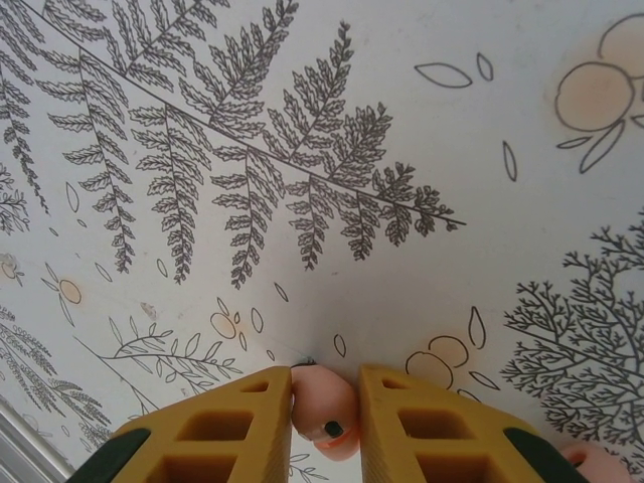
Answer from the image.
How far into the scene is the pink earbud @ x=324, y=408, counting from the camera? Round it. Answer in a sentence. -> From where the picture was taken, the pink earbud @ x=324, y=408 is about 0.09 m away.
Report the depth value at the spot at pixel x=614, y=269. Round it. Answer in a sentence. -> The image puts the spot at pixel x=614, y=269 at a depth of 0.07 m.
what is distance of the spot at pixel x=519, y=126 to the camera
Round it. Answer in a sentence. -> Relative to the camera, the spot at pixel x=519, y=126 sits at a depth of 0.06 m.
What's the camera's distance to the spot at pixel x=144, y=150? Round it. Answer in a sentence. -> Seen from the camera, the spot at pixel x=144, y=150 lies at a depth of 0.09 m.
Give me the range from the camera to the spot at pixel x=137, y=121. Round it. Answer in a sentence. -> By my estimate, the spot at pixel x=137, y=121 is 0.09 m from the camera.
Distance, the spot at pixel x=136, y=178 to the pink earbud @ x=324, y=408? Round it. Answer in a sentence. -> The distance from the spot at pixel x=136, y=178 to the pink earbud @ x=324, y=408 is 0.07 m.
